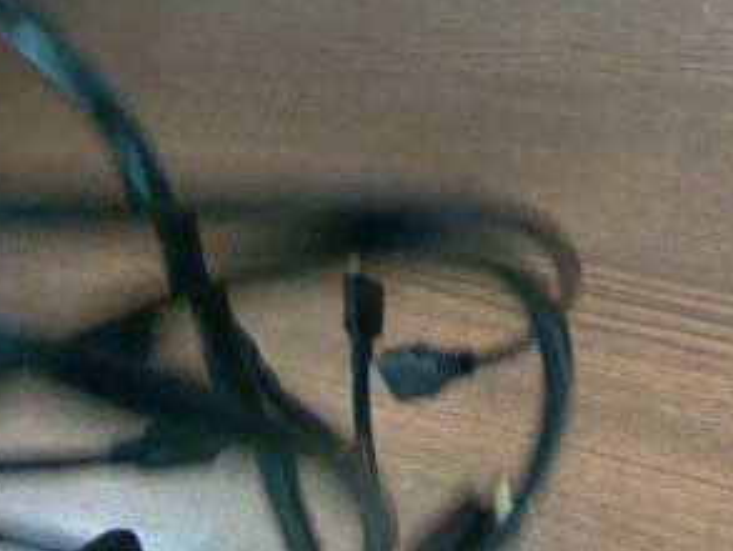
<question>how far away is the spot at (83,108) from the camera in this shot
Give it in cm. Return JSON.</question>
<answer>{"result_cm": 74.4}</answer>
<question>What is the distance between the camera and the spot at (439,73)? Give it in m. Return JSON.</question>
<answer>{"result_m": 0.580}</answer>
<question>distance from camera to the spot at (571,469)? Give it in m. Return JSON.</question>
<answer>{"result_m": 0.434}</answer>
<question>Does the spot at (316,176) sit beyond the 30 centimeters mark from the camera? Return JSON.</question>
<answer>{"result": true}</answer>
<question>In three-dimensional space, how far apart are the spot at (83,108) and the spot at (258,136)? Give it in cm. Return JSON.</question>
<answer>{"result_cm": 19.8}</answer>
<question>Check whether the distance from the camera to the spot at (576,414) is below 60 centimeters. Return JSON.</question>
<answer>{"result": true}</answer>
